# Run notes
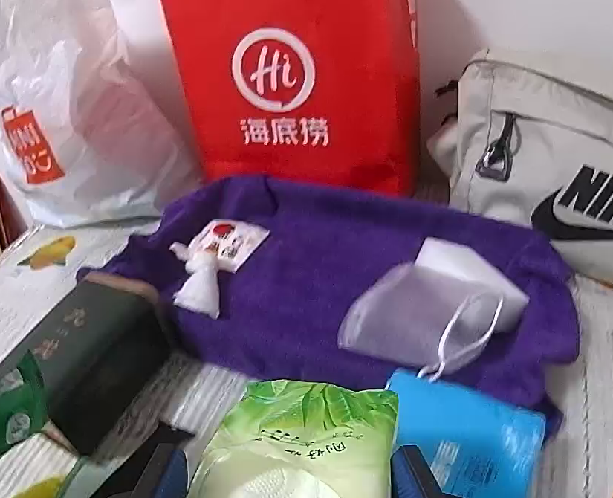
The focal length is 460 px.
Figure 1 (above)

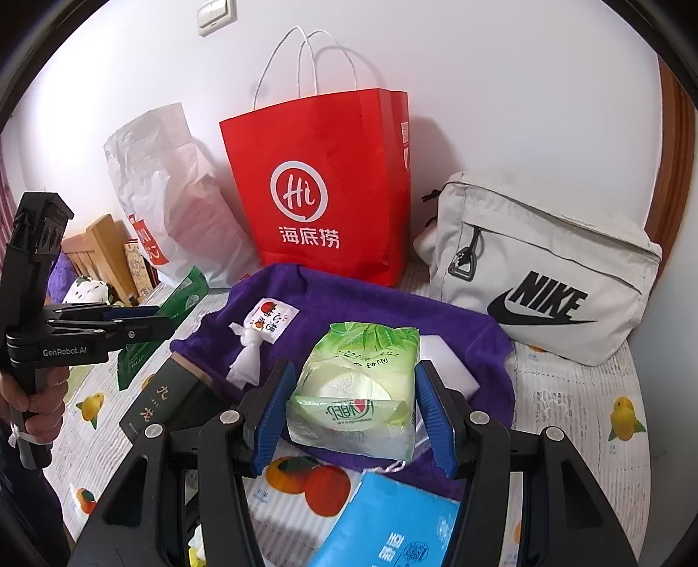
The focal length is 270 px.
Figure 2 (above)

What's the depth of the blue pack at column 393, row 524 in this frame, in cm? 13.1cm.
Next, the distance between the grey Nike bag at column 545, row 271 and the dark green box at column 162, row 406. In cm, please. 42.7cm.
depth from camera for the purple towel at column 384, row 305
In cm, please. 34.9cm.
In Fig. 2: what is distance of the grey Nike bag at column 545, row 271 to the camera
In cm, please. 23.8cm.
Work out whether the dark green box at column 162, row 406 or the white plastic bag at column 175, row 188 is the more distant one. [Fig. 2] The white plastic bag.
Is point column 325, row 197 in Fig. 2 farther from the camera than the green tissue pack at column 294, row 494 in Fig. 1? Yes.
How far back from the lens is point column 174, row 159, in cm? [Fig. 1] 51.3cm.
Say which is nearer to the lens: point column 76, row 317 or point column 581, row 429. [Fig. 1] Point column 581, row 429.
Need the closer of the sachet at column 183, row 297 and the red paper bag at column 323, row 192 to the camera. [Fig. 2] The sachet.
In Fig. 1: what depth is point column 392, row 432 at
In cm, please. 12.0cm.
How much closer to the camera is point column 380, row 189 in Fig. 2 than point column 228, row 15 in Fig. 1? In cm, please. 11.7cm.
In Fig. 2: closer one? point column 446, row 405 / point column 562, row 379 Point column 446, row 405.
